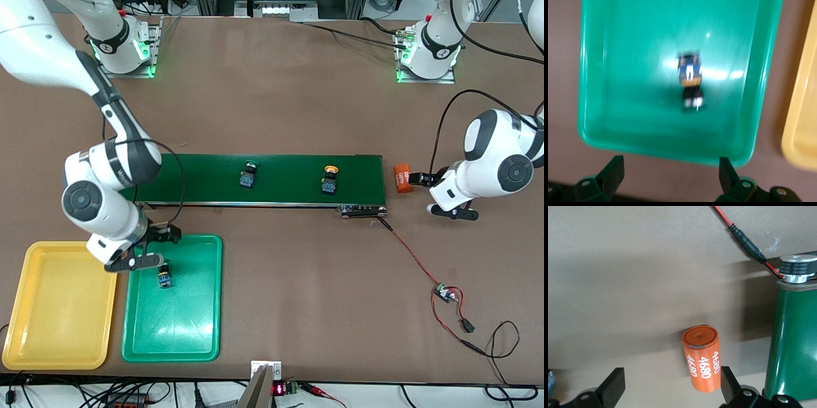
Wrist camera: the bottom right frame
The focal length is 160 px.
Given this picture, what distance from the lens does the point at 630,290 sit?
0.19 meters

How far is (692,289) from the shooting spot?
0.20 metres

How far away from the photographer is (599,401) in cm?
9.8

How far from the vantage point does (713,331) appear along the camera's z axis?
20.8 centimetres

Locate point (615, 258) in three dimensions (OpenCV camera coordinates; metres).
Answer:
(-0.074, -0.055, 0.175)

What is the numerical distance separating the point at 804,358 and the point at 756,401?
0.397 feet

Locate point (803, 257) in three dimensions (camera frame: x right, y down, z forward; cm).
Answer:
(10.5, -4.5, 14.1)

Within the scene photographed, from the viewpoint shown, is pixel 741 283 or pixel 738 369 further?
pixel 738 369

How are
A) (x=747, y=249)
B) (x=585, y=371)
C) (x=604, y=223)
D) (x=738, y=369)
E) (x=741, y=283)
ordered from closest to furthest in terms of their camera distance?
(x=604, y=223) < (x=747, y=249) < (x=741, y=283) < (x=585, y=371) < (x=738, y=369)

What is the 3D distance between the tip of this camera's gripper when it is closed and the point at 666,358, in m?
0.08

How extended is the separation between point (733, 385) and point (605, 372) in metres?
0.20

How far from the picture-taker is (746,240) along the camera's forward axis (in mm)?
181

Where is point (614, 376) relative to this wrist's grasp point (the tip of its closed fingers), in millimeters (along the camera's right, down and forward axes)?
(-46, -8, -33)

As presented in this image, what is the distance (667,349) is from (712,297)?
98mm

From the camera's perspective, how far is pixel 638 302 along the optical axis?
0.653 feet

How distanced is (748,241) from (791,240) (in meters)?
0.06

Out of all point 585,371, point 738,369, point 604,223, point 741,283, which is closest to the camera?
point 604,223

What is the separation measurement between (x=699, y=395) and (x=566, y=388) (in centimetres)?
20.6

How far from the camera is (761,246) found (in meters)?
0.19

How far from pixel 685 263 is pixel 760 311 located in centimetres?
12.4

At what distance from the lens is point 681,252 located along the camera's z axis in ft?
0.60

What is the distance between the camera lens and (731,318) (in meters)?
0.23

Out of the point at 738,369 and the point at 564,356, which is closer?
the point at 564,356

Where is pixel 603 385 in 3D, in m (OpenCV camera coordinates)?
(-0.058, 0.056, 0.117)

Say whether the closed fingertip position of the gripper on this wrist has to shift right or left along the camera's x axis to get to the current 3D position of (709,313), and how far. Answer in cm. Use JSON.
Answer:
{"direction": "right", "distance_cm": 4.5}

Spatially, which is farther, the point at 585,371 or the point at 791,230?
the point at 585,371

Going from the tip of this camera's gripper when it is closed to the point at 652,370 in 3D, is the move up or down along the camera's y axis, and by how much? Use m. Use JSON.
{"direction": "down", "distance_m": 0.030}
